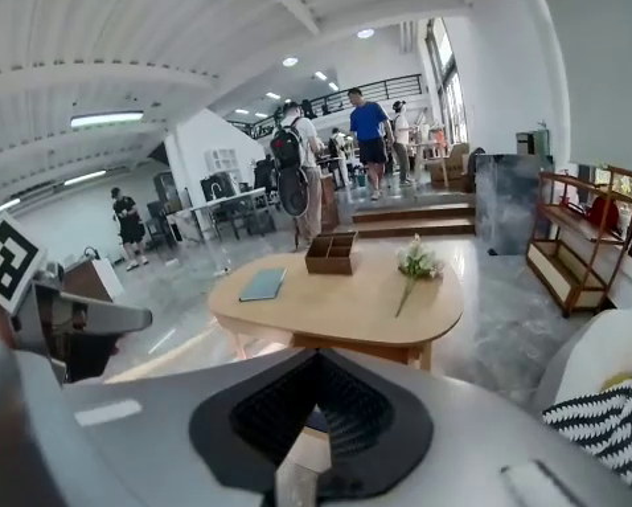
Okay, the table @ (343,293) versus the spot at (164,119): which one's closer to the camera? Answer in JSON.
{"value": "table @ (343,293)"}
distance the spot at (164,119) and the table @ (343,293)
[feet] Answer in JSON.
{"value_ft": 16.3}
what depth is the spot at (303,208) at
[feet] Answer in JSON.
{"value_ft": 6.3}
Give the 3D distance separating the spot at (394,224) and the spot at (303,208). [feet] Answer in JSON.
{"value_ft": 3.6}
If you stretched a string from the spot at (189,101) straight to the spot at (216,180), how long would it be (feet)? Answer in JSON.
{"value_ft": 5.6}
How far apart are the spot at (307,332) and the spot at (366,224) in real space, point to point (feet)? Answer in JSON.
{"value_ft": 7.0}
